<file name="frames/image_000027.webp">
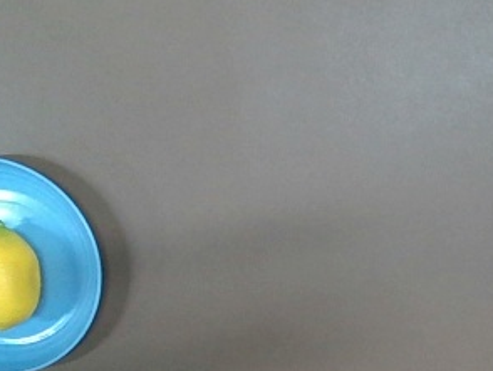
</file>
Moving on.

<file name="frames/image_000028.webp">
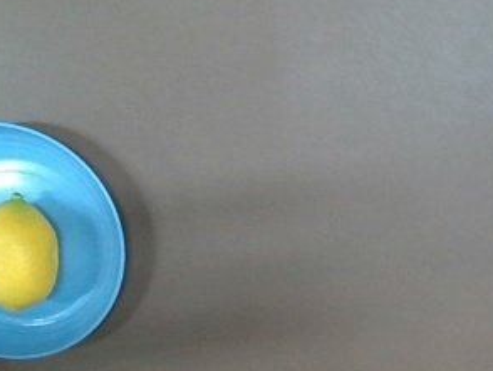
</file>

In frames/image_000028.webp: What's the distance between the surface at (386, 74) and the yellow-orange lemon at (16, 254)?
31.8 centimeters

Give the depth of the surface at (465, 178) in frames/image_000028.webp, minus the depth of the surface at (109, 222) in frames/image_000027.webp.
-9.1 centimeters

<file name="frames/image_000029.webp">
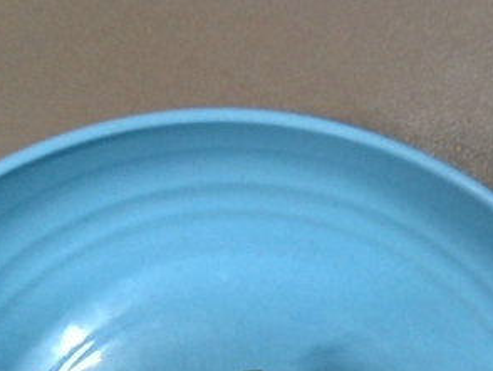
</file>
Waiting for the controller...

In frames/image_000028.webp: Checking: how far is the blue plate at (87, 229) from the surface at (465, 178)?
31.5 centimeters

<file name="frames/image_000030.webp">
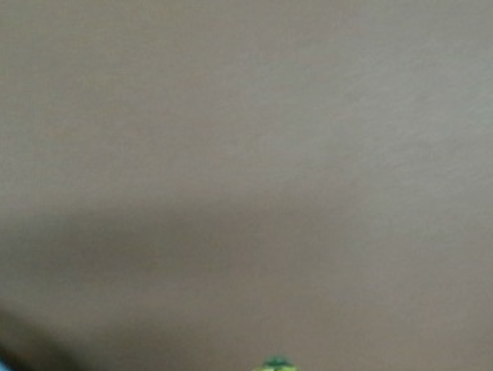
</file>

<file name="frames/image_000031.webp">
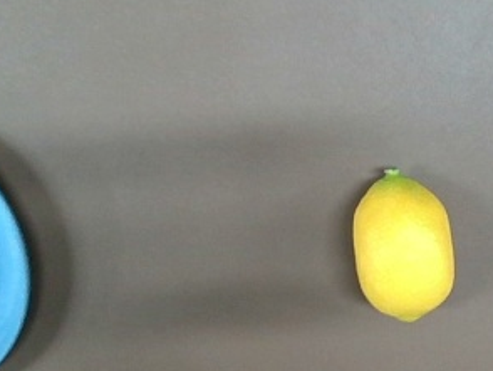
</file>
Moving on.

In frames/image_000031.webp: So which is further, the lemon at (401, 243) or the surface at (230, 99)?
the surface at (230, 99)

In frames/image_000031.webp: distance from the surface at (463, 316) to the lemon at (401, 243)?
9.7 centimeters

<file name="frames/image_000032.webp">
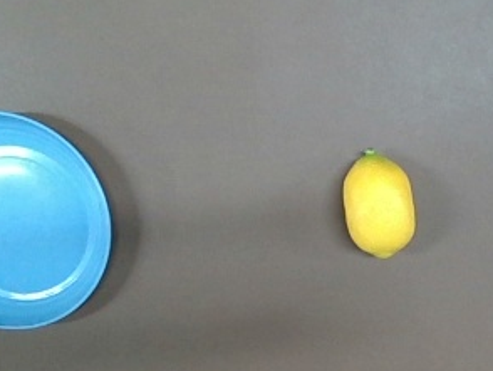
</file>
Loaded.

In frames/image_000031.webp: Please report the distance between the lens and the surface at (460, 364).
41.6 centimeters

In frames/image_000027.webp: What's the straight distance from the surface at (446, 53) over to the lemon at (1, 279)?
41.6 centimeters

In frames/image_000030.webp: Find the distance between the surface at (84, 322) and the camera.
29.6 centimeters

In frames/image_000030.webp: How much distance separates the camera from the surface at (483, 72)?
28.2 centimeters

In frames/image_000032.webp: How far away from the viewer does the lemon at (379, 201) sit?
51.9 centimeters

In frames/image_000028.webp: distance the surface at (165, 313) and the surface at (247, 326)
7.2 centimeters

